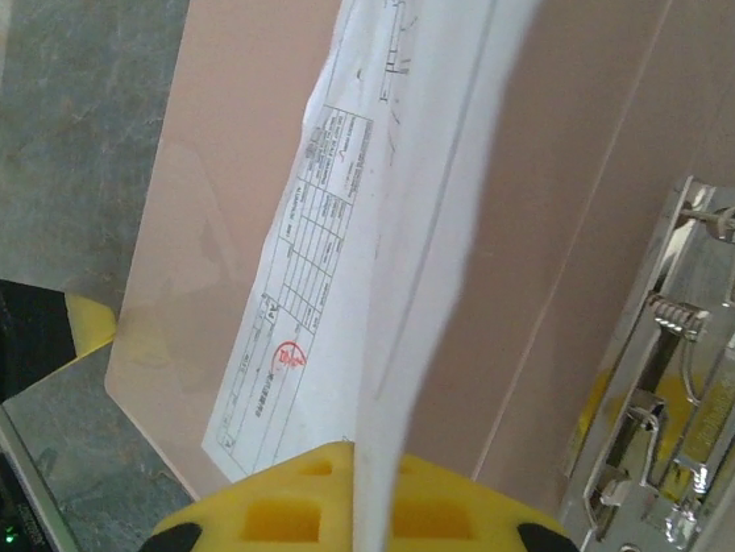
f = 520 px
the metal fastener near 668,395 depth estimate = 13 cm
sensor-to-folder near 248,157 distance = 24 cm
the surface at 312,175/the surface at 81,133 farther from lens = The surface at 81,133
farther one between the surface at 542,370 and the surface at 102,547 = The surface at 102,547
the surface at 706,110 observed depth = 13 cm
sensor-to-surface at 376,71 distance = 19 cm
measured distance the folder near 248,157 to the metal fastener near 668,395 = 19 cm
